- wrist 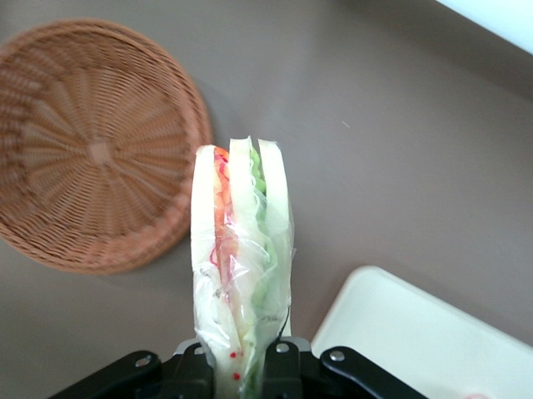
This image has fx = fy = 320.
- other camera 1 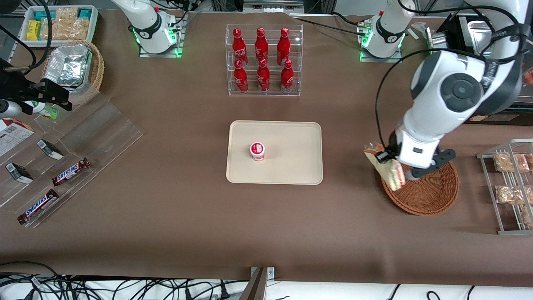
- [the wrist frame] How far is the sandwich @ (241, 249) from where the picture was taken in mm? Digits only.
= 140
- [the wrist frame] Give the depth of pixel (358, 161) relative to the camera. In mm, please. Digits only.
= 427
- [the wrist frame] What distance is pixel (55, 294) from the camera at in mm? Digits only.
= 439
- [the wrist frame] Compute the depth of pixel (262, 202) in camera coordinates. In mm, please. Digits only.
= 160
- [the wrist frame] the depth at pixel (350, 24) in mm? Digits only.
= 416
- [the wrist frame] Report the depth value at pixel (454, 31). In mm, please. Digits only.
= 416
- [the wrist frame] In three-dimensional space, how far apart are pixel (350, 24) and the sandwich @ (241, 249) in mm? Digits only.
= 392
